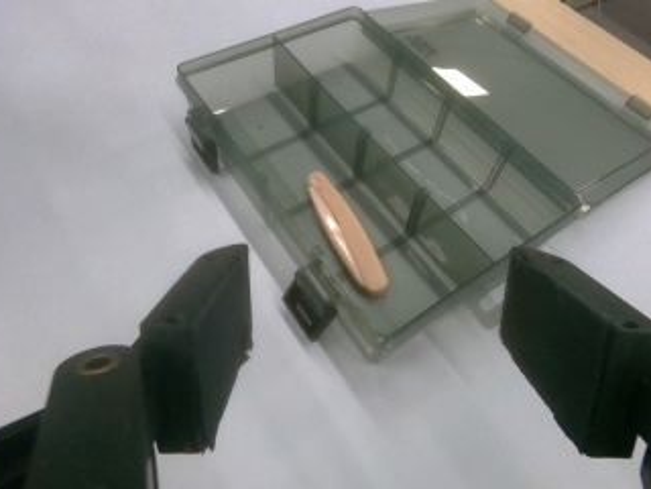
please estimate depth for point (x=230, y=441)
191 mm
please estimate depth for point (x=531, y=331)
82 mm
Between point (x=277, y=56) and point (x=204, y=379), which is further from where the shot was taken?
Point (x=277, y=56)
